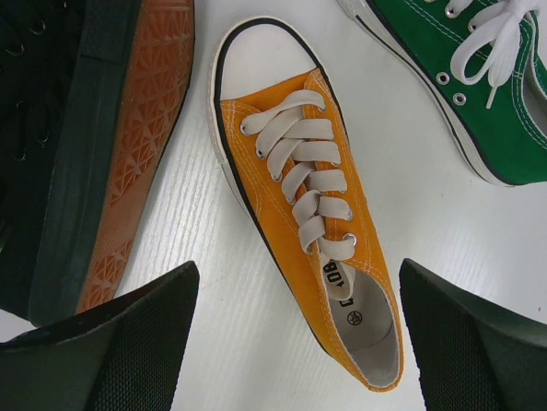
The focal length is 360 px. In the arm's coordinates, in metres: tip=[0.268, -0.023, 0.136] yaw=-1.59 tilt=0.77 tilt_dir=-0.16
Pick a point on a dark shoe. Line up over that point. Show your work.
Dark shoe: at (97, 69)
Going straight down, the gripper lands at: (279, 236)
Gap right in the image ≈ -0.086 m
Gap up in the image ≈ 0.086 m
Image right, in the arm's axes = (cos(yaw), sin(yaw)) = (cos(-1.59), sin(-1.59)) = (-0.019, -1.000)
Image up, in the arm's axes = (-sin(yaw), cos(yaw)) = (1.000, -0.019)
Move = gap right × image right + gap up × image up = -0.086 × (-0.019, -1.000) + 0.086 × (1.000, -0.019) = (0.088, 0.084) m
New position = tip + move = (0.268, -0.023) + (0.088, 0.084) = (0.356, 0.061) m
Distance to move = √(0.088² + 0.084²) = 0.122 m
Already lined up (within 0.02 m)? 0.122 ≥ 0.02, so no
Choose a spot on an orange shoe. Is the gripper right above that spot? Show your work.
Orange shoe: at (279, 135)
Going straight down, the gripper lands at: (279, 236)
Gap right in the image ≈ -0.001 m
Gap up in the image ≈ 0.062 m
Image right, in the arm's axes = (cos(yaw), sin(yaw)) = (cos(-1.59), sin(-1.59)) = (-0.019, -1.000)
Image up, in the arm's axes = (-sin(yaw), cos(yaw)) = (1.000, -0.019)
Move = gap right × image right + gap up × image up = -0.001 × (-0.019, -1.000) + 0.062 × (1.000, -0.019) = (0.062, 0.000) m
New position = tip + move = (0.268, -0.023) + (0.062, 0.000) = (0.330, -0.023) m
Distance to move = √(0.062² + 0.000²) = 0.062 m
Lined up (within 0.02 m)? 0.062 ≥ 0.02, so no
